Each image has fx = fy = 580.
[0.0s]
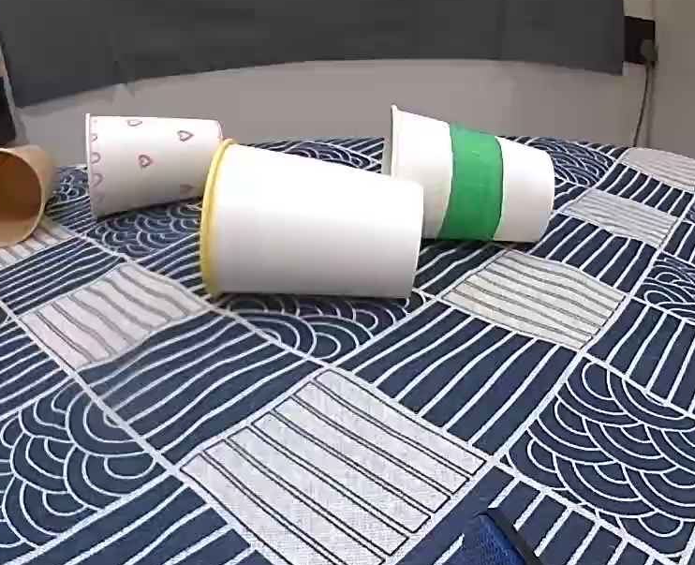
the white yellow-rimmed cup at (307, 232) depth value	0.239 metres
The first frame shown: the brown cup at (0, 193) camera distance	0.359 metres
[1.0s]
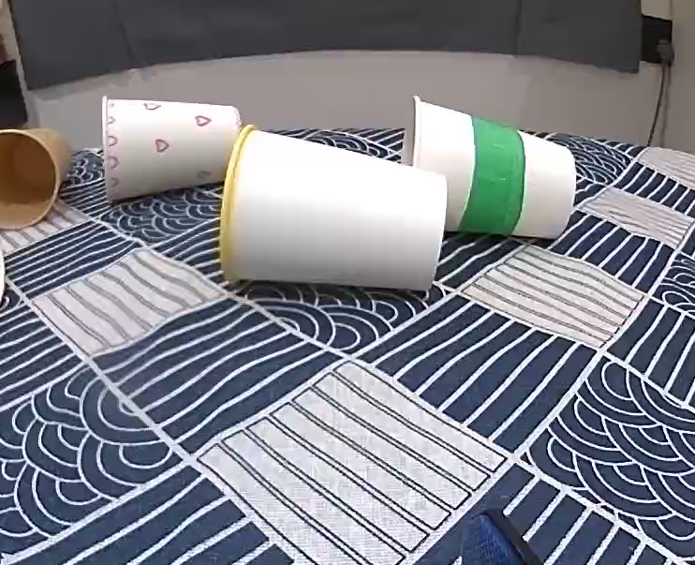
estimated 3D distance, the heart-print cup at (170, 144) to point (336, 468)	0.253 metres
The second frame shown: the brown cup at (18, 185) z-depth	0.366 metres
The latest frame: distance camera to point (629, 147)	0.471 metres
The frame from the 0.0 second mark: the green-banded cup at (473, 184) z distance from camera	0.290 metres
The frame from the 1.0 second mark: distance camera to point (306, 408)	0.200 metres
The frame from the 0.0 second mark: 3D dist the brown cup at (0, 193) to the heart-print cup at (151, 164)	0.122 metres
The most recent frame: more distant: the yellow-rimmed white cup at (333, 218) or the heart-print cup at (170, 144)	the heart-print cup
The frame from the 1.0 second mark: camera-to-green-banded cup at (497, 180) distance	0.286 metres
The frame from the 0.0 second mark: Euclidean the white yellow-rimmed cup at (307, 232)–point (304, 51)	0.803 metres
